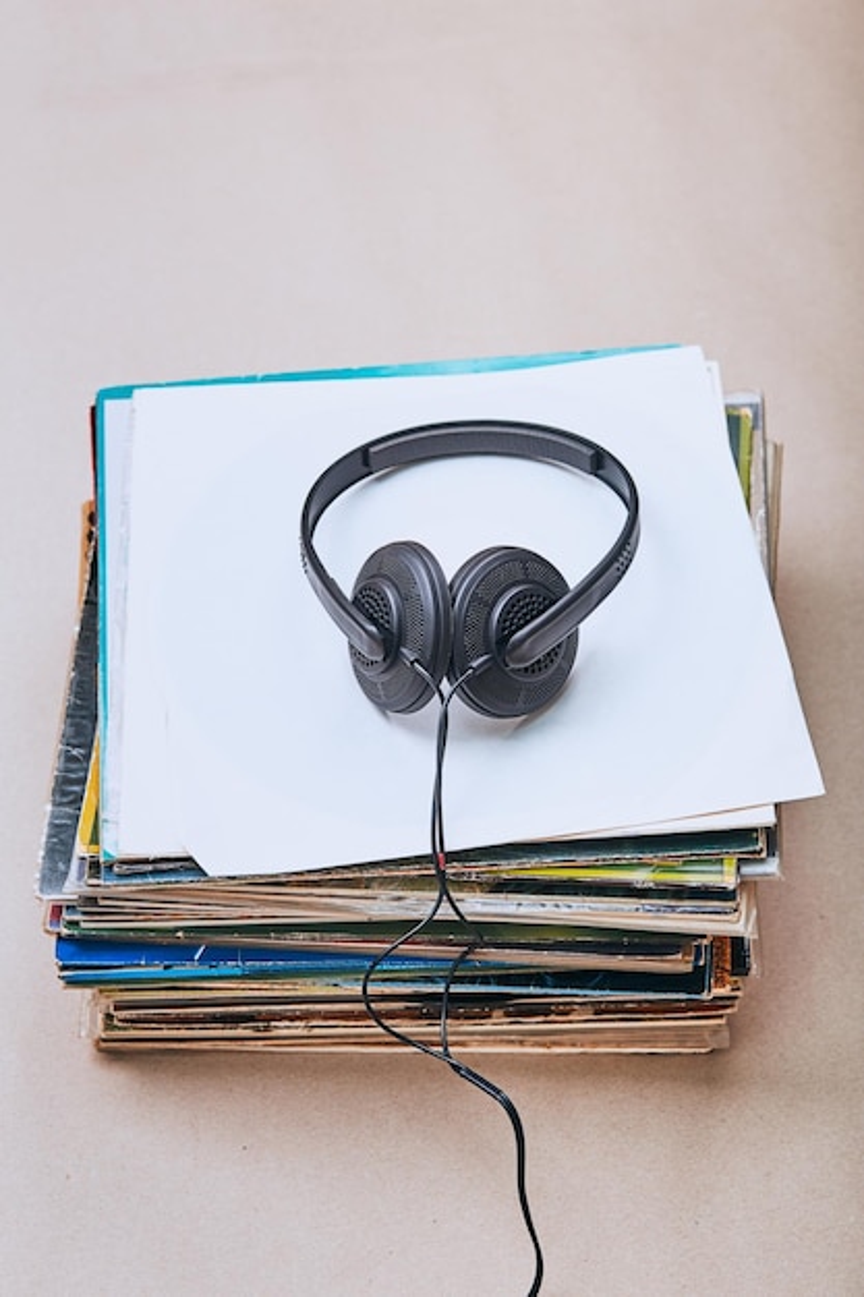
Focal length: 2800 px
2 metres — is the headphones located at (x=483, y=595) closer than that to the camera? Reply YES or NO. YES
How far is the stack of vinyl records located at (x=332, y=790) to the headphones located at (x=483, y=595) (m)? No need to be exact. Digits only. 0.1
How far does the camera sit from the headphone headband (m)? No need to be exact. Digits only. 1.3
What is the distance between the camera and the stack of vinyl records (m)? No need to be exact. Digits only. 1.2
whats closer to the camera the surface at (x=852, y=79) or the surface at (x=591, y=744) surface at (x=591, y=744)
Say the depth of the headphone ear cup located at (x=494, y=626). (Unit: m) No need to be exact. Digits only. 1.2
